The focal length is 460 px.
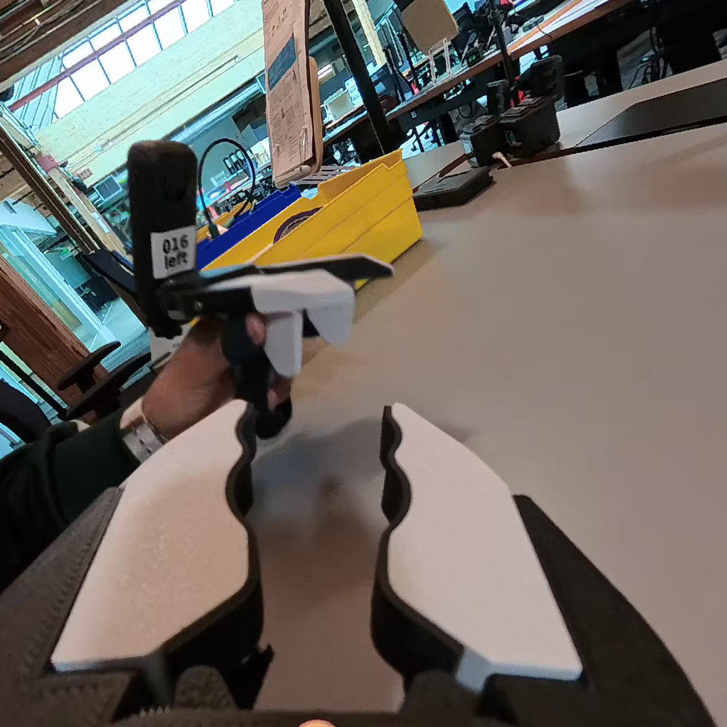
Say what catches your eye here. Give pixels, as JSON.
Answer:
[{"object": "blue bin", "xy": [247, 226]}]

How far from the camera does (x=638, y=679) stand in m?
0.060

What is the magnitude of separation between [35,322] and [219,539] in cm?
194.7

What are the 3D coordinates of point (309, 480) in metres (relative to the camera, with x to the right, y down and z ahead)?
(-0.039, 0.082, 0.302)

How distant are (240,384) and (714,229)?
31.8 cm

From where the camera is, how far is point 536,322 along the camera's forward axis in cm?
33.8

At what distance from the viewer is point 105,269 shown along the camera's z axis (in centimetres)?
219.8

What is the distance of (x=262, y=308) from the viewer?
0.830 feet

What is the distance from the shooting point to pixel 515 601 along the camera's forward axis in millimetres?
70

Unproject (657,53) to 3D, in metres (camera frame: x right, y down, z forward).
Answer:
(0.978, -1.018, 1.869)

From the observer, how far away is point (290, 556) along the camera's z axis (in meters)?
0.248

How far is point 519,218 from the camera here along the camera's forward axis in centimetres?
52.0

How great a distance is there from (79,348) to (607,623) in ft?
6.666

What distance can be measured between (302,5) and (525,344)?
118.2 centimetres

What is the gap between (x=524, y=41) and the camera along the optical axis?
7.135ft
